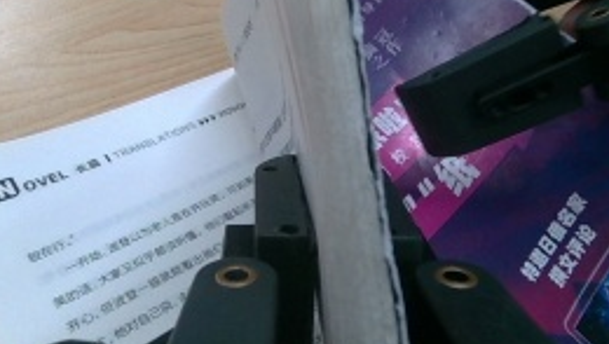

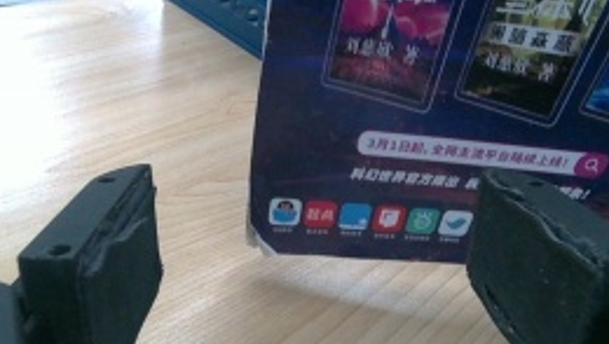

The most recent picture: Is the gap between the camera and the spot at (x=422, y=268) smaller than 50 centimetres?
yes
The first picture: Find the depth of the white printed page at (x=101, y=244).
Approximately 13.2 centimetres.
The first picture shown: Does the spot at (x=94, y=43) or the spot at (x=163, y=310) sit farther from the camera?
The spot at (x=94, y=43) is the more distant one.
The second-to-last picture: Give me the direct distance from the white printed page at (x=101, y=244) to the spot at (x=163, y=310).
Around 2.5 centimetres, point to point.
